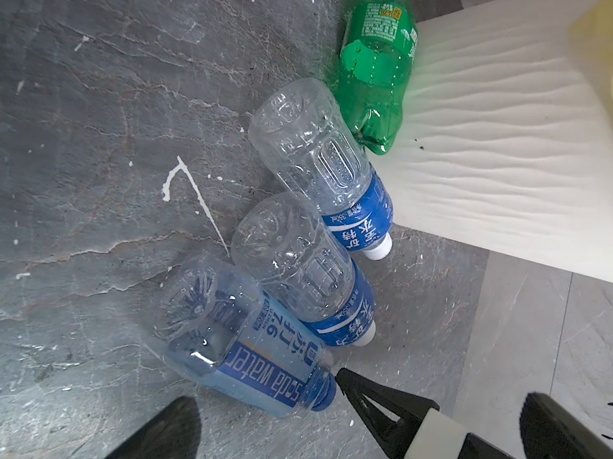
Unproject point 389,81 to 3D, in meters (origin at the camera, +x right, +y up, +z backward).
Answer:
(0.065, 0.107, -0.249)

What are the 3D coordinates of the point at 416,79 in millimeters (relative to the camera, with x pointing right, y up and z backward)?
(97, 124, -280)

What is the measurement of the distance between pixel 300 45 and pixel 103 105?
14.2 centimetres

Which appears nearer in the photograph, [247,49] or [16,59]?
[16,59]

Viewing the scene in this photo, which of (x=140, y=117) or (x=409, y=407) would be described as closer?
(x=140, y=117)

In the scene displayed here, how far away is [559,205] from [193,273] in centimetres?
24.8

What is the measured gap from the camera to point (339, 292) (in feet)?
0.778

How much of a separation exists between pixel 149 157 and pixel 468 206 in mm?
237

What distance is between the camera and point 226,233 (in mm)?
240

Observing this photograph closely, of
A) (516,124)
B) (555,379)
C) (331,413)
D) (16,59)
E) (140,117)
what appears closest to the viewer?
(16,59)

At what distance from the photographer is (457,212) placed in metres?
0.283

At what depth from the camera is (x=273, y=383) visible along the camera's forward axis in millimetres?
211

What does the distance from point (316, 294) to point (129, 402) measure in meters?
0.121

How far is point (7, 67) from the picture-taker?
158 mm

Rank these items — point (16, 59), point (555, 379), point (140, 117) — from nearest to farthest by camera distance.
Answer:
point (16, 59), point (140, 117), point (555, 379)

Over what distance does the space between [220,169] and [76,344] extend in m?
0.115

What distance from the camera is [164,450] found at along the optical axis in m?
0.087

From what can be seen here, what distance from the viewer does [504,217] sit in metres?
0.251

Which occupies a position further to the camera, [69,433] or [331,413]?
[331,413]

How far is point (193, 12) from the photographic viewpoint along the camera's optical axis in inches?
7.95

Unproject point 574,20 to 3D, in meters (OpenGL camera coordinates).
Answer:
(0.180, 0.133, -0.196)

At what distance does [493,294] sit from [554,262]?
1.986ft

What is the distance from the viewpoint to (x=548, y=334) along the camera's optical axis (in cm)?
68.3
